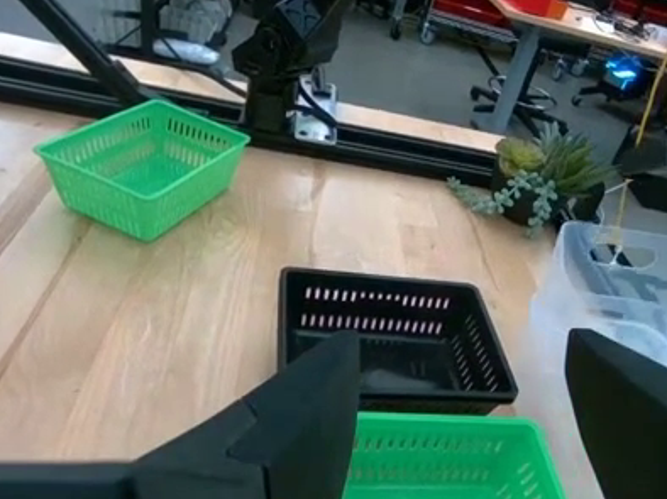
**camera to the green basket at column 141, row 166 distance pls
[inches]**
The depth is 21.4 inches.

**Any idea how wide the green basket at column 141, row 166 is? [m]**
Somewhere near 0.164 metres.

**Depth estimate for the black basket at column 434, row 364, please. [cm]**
Approximately 43.3 centimetres.

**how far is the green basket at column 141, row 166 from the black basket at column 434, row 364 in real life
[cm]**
Around 35.4 centimetres, point to point.

